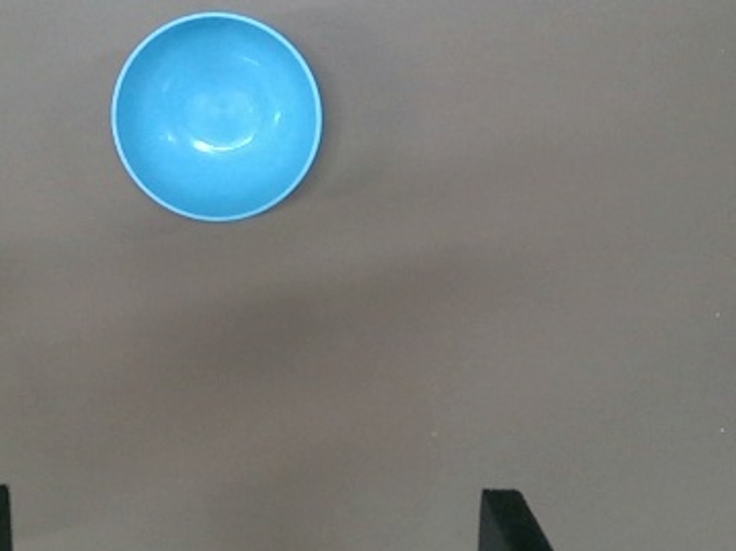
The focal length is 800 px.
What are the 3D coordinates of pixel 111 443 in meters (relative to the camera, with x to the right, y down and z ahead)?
(-0.201, 0.132, 0.621)

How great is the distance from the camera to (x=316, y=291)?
1.966 feet

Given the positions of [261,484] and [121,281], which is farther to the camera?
[261,484]

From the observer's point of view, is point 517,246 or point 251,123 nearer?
point 251,123

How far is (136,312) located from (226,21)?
9.01 inches

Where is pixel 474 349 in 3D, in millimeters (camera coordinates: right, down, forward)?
(80, 56, 626)

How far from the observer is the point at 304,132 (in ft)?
1.728

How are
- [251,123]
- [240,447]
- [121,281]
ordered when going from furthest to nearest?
1. [240,447]
2. [121,281]
3. [251,123]

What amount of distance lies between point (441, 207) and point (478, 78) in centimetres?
9.7

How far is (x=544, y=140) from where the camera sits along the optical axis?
582mm

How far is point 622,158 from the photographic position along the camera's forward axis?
592 millimetres

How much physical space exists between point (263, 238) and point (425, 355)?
0.507 feet

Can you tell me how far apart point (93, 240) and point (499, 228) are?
300 millimetres

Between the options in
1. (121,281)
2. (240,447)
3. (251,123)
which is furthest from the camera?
(240,447)

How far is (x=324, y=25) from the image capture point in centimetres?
54.0

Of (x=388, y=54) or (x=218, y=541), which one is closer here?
(x=388, y=54)

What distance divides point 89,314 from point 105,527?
0.182 meters

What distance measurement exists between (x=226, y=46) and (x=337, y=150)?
109 mm

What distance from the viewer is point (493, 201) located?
592 millimetres

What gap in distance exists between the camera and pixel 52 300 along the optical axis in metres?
0.580

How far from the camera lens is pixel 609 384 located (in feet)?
2.124

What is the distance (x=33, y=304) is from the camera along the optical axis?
58.0 centimetres

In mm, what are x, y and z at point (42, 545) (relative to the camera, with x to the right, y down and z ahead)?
(-265, 219, 642)
